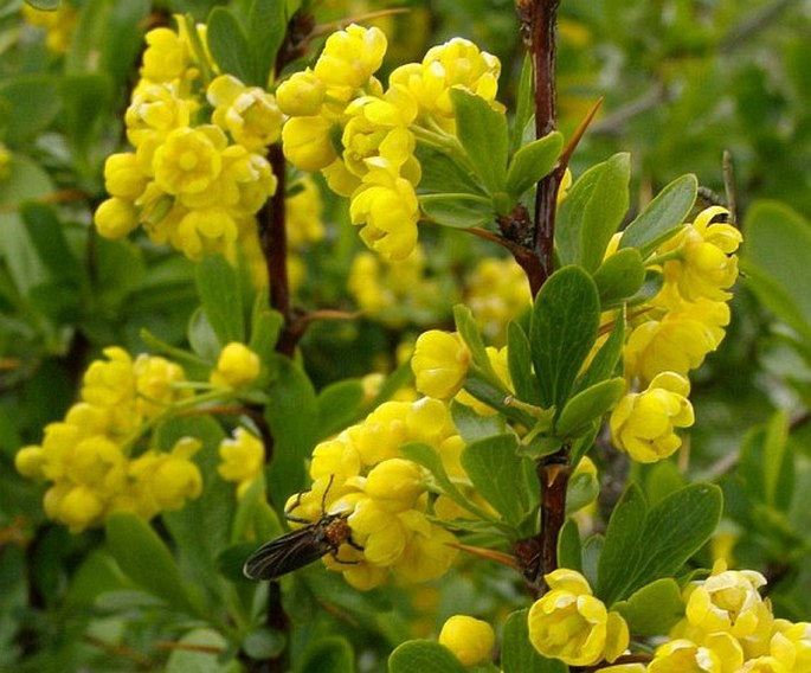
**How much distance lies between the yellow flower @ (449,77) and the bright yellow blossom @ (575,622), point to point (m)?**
I'd say 0.049 m.

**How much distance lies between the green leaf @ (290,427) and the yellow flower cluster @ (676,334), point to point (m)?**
I'd say 0.058 m.

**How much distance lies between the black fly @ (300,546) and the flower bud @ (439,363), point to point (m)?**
I'd say 0.022 m.

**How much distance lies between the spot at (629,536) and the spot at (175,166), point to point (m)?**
I'd say 0.061 m.

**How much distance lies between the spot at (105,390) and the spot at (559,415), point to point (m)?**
I'd say 0.068 m.

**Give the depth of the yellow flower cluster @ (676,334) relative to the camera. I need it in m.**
Close to 0.181 m.

